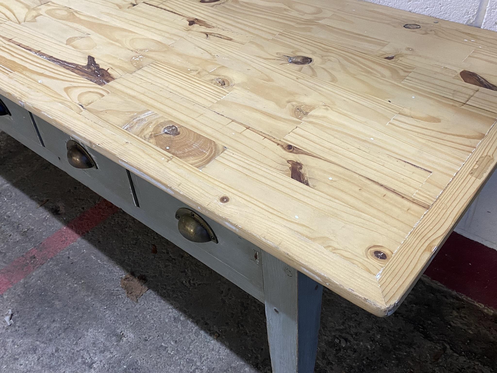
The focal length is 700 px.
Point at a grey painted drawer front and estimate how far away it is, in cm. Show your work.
Pixel: (210, 252)
Opposite edges: (131, 178), (263, 288)
Size in the image = √((263 − 131)² + (288 − 178)²) = 172 px
Actual size ≈ 26.4 cm
Distance from the camera = focal length × actual size ÷ size in the image = 700 × 26.4 ÷ 172 = 107.4 cm
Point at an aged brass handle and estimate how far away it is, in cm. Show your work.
Pixel: (194, 226)
Opposite edges: (176, 212), (216, 242)
Size in the image = √((216 − 176)² + (242 − 212)²) = 50 px
Actual size ≈ 7.5 cm
Distance from the camera = focal length × actual size ÷ size in the image = 700 × 7.5 ÷ 50 = 105.0 cm
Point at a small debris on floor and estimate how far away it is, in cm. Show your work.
Pixel: (133, 286)
Opposite edges: (125, 275), (140, 296)
Size in the image = √((140 − 125)² + (296 − 275)²) = 26 px
Actual size ≈ 6.1 cm
Distance from the camera = focal length × actual size ÷ size in the image = 700 × 6.1 ÷ 26 = 164.2 cm
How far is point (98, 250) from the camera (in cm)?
175.6
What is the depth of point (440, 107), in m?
1.031
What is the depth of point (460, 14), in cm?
124.1
